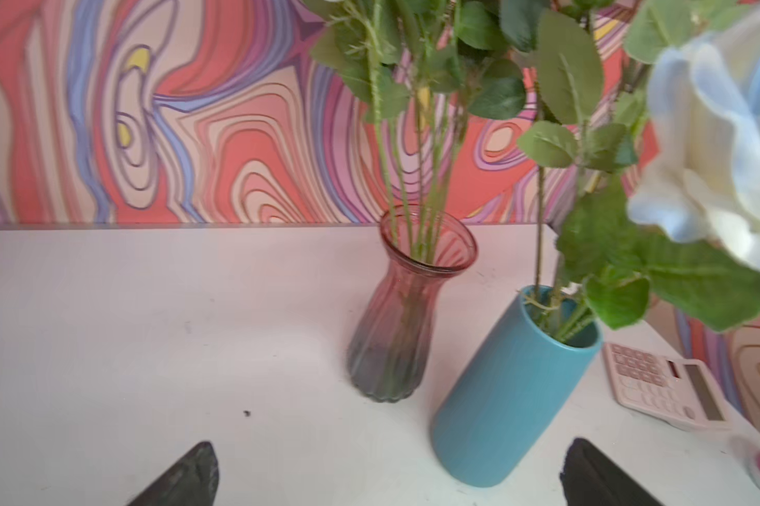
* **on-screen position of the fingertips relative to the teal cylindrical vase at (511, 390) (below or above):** Below
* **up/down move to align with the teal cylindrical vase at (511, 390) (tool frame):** Down by 13.7 centimeters
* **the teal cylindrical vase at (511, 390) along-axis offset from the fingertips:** 16.0 centimeters
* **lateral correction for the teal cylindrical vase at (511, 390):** Right by 10.8 centimeters
